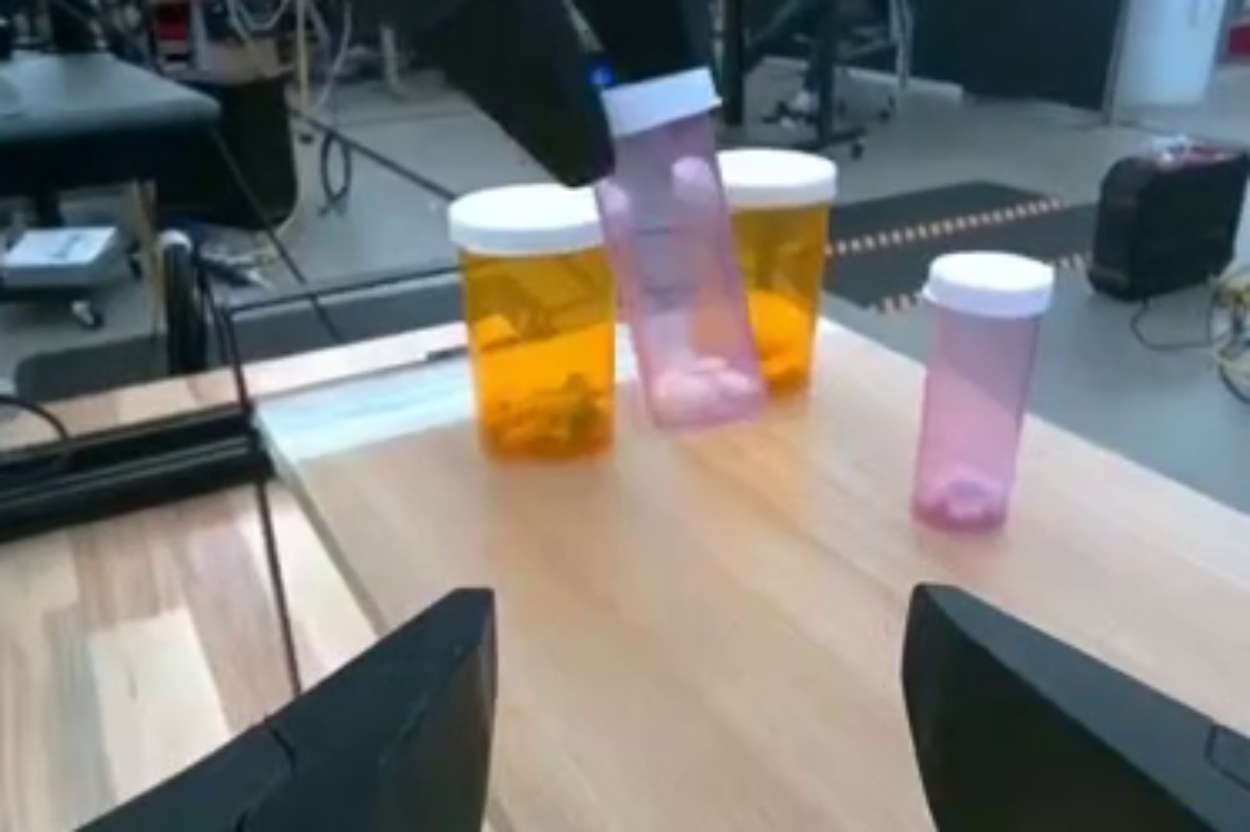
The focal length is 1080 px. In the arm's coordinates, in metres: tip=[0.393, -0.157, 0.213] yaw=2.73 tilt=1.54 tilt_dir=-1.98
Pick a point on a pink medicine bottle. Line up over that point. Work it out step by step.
Pink medicine bottle: pixel (670, 252)
Going straight down, the gripper lands: below the image
Error right in the image ≈ 0.002 m
Error up in the image ≈ 0.100 m
Image right, in the arm's axes = (cos(yaw), sin(yaw)) = (cos(2.73), sin(2.73)) = (-0.916, 0.400)
Image up, in the arm's axes = (-sin(yaw), cos(yaw)) = (-0.400, -0.916)
Move = error right × image right + error up × image up = 0.002 × (-0.916, 0.400) + 0.100 × (-0.400, -0.916) = (-0.042, -0.091) m
New position = tip + move = (0.393, -0.157) + (-0.042, -0.091) = (0.351, -0.248) m
Distance to move = √((-0.042)² + (-0.091)²) = 0.100 m
Lined up before the move (within 0.02 m)? 0.100 ≥ 0.02, so no
